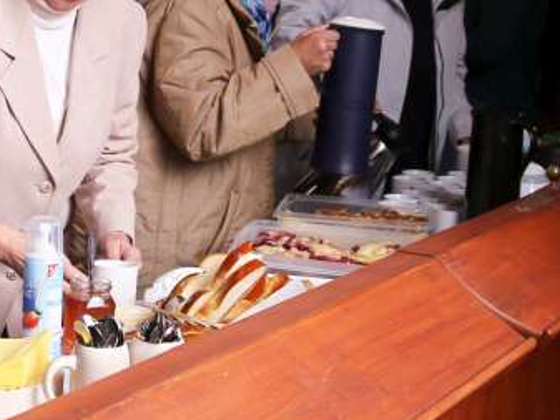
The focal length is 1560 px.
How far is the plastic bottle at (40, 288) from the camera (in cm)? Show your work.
Opposite edges: (52, 217), (52, 356)
Actual size: about 19.8 cm
Size in the image = 356 - 217 = 139 px
Depth = focal length * actual size / size in the image = 1560 * 19.8 / 139 = 222.2 cm
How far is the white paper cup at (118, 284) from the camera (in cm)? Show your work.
Opposite edges: (117, 259), (117, 308)
Actual size: about 7.5 cm
Size in the image = 308 - 259 = 49 px
Depth = focal length * actual size / size in the image = 1560 * 7.5 / 49 = 238.8 cm
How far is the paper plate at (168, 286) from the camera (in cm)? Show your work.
Opposite edges: (146, 304), (192, 266)
Actual size: about 10.4 cm
Size in the image = sqrt((192 - 146)^2 + (304 - 266)^2) = 60 px
Depth = focal length * actual size / size in the image = 1560 * 10.4 / 60 = 270.4 cm
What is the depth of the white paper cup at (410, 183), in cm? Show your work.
Opposite edges: (391, 183), (429, 183)
Actual size: about 8.9 cm
Size in the image = 429 - 391 = 38 px
Depth = focal length * actual size / size in the image = 1560 * 8.9 / 38 = 365.4 cm
